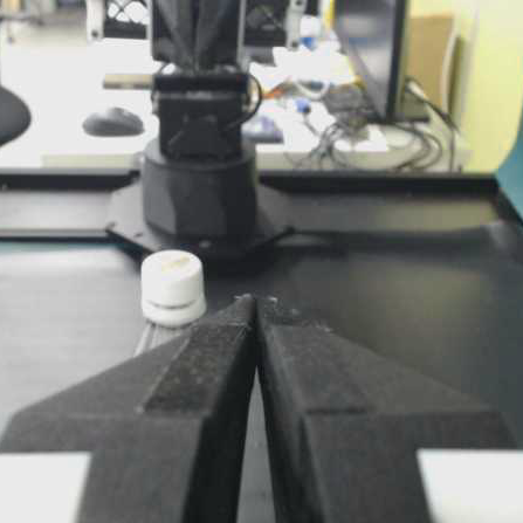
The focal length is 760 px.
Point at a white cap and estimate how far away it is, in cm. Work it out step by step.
Pixel: (173, 297)
Edges: (173, 250), (173, 327)
Apparent size = 327 - 250 = 77 px
True size ≈ 4.0 cm
Depth = focal length · true size / apparent size = 760 · 4.0 / 77 = 39.5 cm
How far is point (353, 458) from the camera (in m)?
0.08
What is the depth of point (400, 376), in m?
0.10
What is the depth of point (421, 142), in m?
1.23
